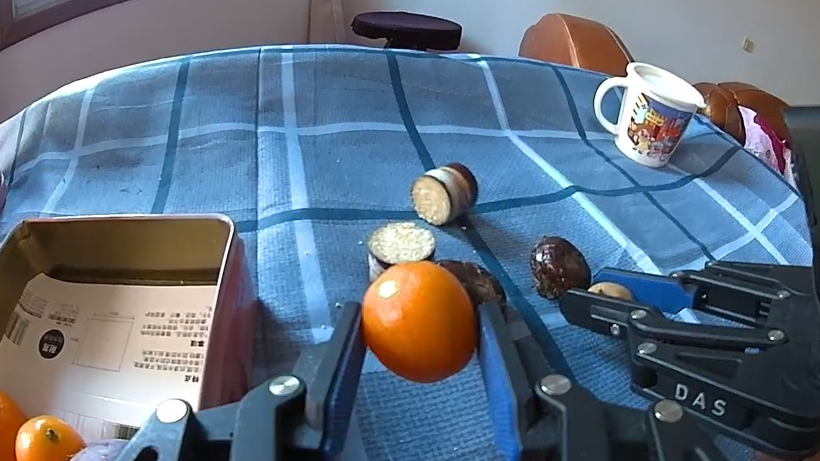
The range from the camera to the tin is 6in.
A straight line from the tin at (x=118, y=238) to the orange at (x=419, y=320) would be 6in long.
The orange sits 4in from the camera.
